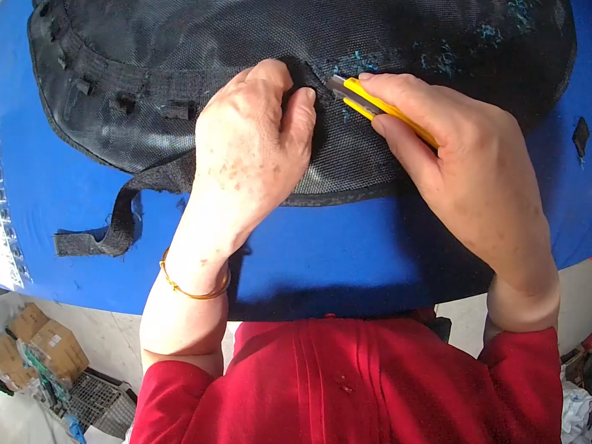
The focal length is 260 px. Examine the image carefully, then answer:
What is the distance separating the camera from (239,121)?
0.143 meters

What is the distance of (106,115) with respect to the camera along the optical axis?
21.7 centimetres

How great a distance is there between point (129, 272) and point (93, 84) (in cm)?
25.7

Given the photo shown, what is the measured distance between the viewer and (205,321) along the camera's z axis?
0.753 feet

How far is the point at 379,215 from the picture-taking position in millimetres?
233

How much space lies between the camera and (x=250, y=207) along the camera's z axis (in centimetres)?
15.5

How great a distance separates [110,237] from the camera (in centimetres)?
22.9

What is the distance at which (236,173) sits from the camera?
5.84 inches

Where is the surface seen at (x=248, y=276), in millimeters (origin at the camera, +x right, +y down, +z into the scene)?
(-51, 59, 273)

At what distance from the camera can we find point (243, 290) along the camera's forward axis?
280 millimetres

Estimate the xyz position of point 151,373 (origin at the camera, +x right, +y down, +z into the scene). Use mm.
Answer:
(-154, 166, 214)

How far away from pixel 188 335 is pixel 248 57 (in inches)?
10.74

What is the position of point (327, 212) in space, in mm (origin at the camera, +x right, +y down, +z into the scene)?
(29, -9, 237)

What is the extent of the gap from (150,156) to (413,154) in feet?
0.779

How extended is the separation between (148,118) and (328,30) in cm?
19.2

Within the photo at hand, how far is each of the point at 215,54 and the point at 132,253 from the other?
256 millimetres

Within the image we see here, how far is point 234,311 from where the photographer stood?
0.956ft

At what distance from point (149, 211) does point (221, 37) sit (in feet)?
0.662
